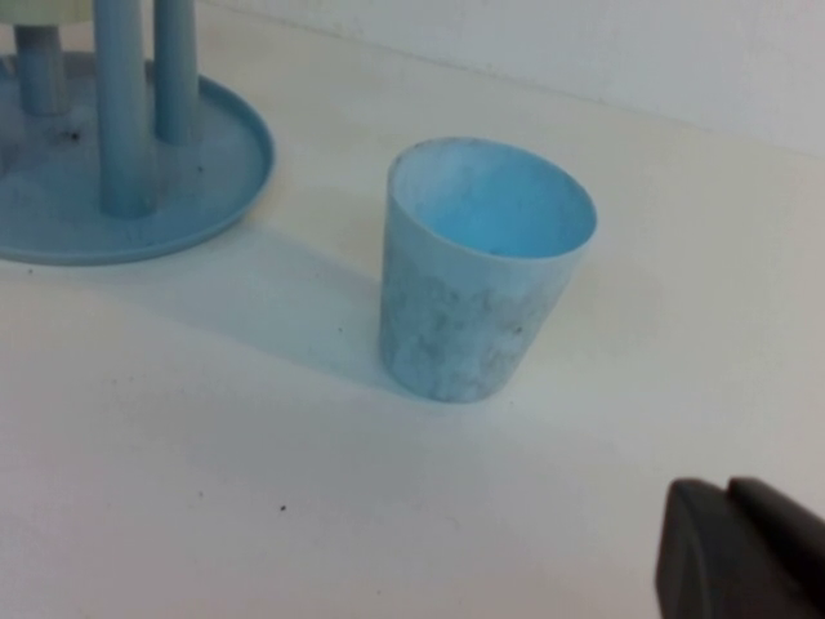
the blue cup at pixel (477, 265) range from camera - 263 millimeters
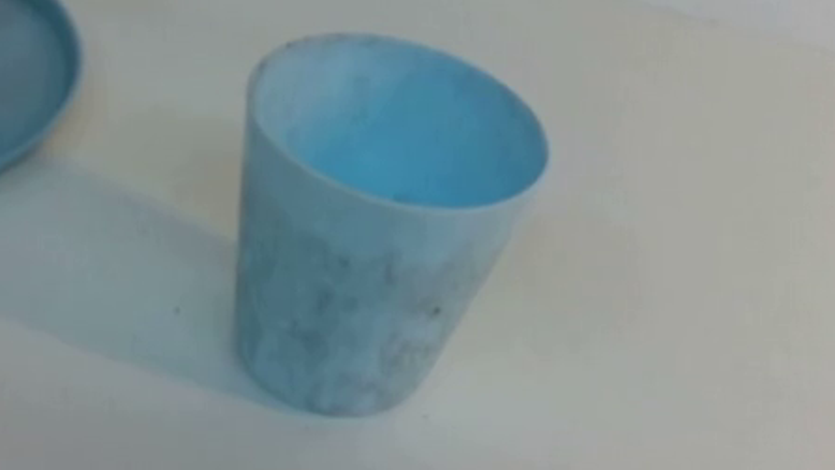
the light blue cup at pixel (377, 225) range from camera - 266 millimeters
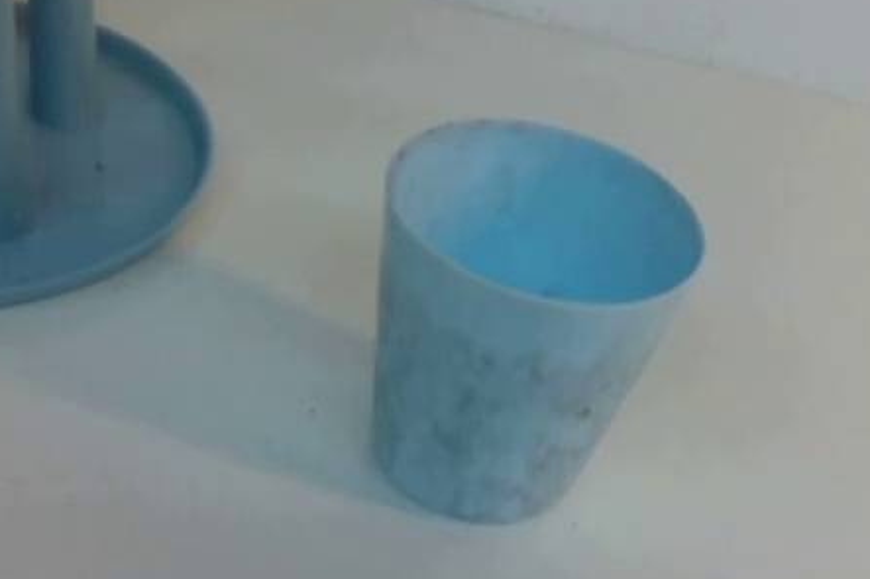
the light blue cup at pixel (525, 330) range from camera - 266 millimeters
